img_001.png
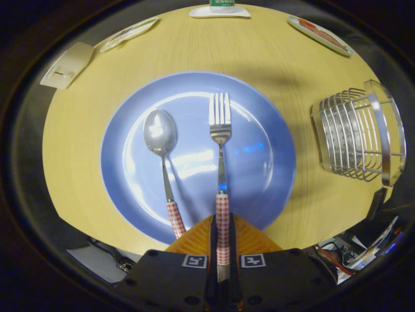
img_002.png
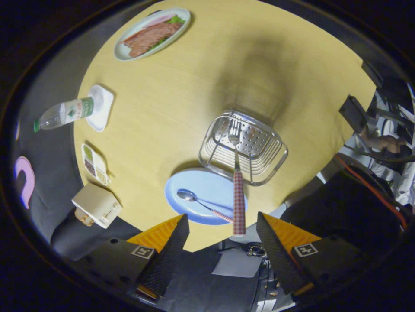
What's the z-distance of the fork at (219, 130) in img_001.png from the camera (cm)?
13.3 centimeters
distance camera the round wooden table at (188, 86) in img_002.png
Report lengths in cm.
23.6 centimeters
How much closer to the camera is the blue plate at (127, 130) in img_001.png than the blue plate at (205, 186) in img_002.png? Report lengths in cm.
18.6 centimeters
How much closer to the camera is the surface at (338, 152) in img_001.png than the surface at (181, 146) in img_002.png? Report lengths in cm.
19.5 centimeters
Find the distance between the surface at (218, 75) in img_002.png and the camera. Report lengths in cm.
21.6 centimeters
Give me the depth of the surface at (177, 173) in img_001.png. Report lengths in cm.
13.8 centimeters
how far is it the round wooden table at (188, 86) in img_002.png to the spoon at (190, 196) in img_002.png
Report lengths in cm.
27.9 centimeters
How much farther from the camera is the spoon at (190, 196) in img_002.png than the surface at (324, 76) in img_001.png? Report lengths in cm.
20.4 centimeters
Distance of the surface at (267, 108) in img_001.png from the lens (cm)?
11.2 centimeters
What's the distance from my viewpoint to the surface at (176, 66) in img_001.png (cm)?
14.3 centimeters
